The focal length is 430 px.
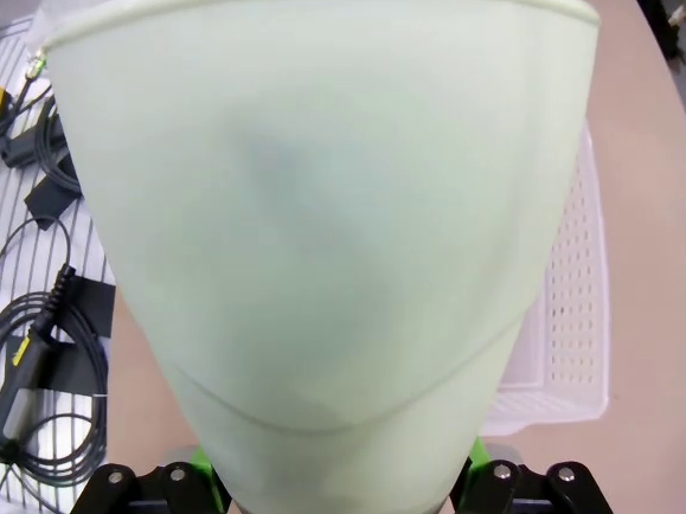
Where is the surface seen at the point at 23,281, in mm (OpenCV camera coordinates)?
(-418, 26, 452)

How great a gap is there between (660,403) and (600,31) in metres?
0.415

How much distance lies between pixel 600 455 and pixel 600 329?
0.135 m

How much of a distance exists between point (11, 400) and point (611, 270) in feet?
2.083

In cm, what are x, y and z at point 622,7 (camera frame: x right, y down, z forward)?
(37.3, -33.9, 41.7)

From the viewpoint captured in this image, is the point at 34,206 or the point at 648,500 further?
the point at 34,206

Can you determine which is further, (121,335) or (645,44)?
(645,44)

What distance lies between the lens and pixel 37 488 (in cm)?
38.3

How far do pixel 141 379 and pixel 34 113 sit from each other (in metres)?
0.444

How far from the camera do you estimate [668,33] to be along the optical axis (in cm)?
137.4

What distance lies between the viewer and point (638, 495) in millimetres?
275

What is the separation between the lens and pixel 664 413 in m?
0.294

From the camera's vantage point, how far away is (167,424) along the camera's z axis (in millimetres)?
286

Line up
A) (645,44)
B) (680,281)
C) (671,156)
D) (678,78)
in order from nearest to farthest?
(680,281)
(671,156)
(645,44)
(678,78)

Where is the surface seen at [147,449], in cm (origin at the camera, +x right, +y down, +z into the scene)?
(-14.9, 14.5, 28.0)

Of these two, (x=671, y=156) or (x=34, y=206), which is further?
(x=34, y=206)

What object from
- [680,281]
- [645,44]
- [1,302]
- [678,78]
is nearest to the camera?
[680,281]

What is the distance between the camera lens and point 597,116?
366 millimetres

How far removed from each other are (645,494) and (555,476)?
33.6 cm

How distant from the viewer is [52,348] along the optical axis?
1.310ft

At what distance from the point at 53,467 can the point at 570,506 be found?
0.547 meters

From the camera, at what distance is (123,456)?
0.910 feet

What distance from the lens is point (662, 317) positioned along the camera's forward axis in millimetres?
316
